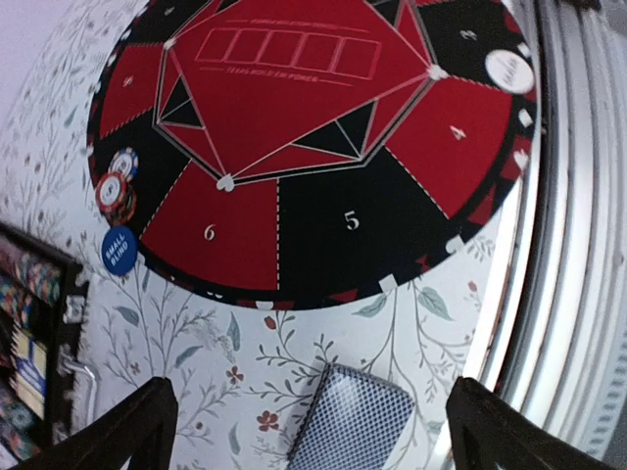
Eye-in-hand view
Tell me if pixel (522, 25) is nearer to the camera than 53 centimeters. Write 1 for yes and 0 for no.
1
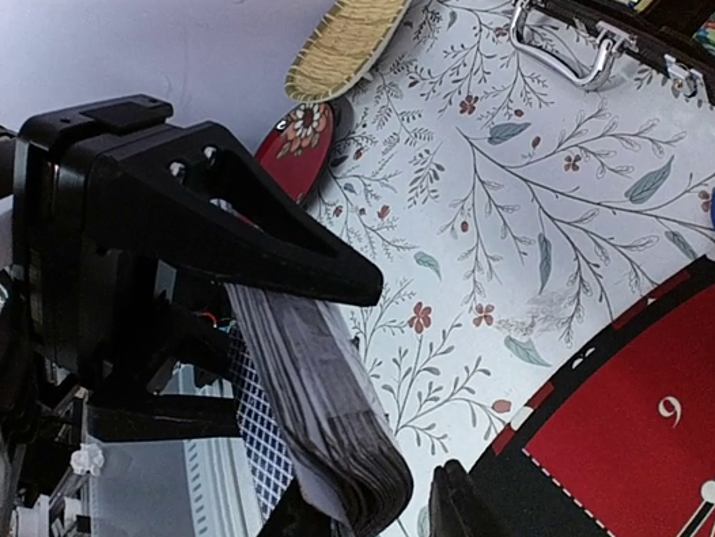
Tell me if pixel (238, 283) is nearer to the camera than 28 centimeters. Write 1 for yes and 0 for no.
1
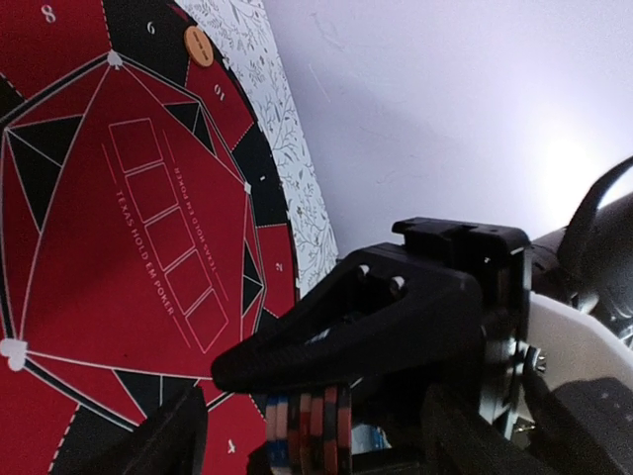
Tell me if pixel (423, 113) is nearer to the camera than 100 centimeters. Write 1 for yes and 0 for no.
1
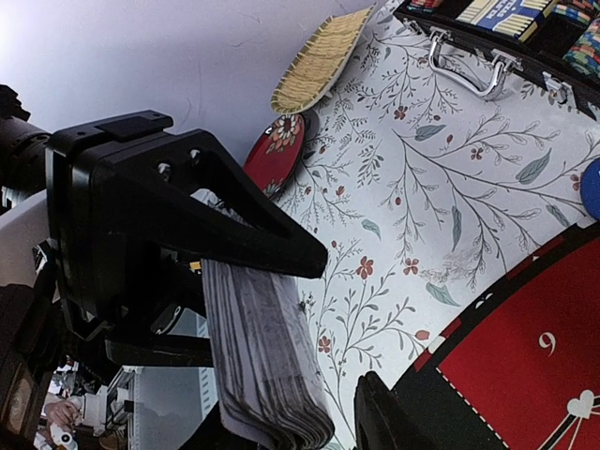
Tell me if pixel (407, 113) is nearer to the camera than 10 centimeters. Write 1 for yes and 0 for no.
0
